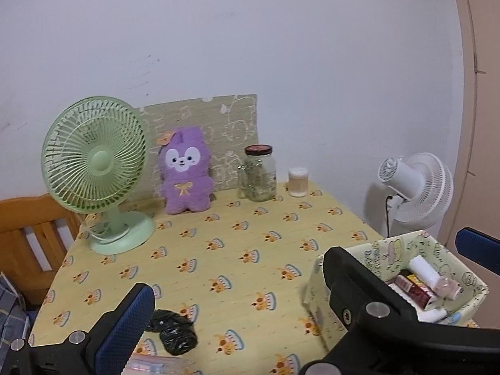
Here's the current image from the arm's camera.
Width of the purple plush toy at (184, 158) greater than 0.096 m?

Yes.

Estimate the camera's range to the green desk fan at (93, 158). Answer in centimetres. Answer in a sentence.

The green desk fan at (93, 158) has a depth from the camera of 33.9 cm.

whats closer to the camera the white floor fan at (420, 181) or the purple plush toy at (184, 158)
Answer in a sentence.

Weighing the white floor fan at (420, 181) against the purple plush toy at (184, 158) for camera distance, the nearer is the purple plush toy.

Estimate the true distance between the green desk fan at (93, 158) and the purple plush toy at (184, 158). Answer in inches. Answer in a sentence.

The segment joining the green desk fan at (93, 158) and the purple plush toy at (184, 158) has a length of 10.6 in.

